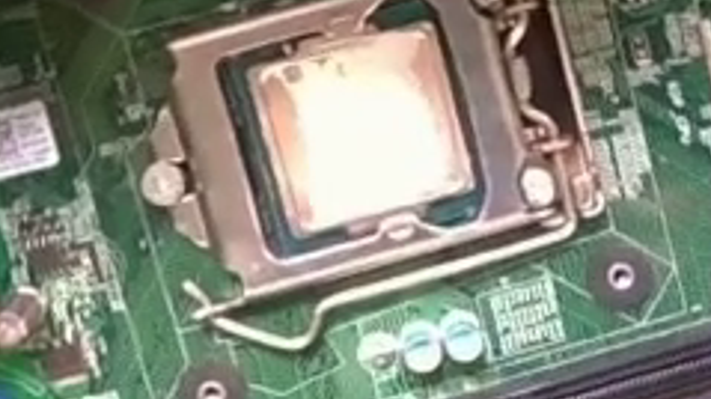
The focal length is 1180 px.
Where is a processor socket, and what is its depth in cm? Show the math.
Location: (370, 129)
Edges: (162, 204), (571, 77)
Apparent size = √((571 − 162)² + (204 − 77)²) = 428 px
Real size ≈ 7.4 cm
Depth = focal length × real size / apparent size = 1180 × 7.4 / 428 = 20.4 cm
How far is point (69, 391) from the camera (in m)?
0.203
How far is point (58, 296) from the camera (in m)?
0.201
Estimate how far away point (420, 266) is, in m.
0.205
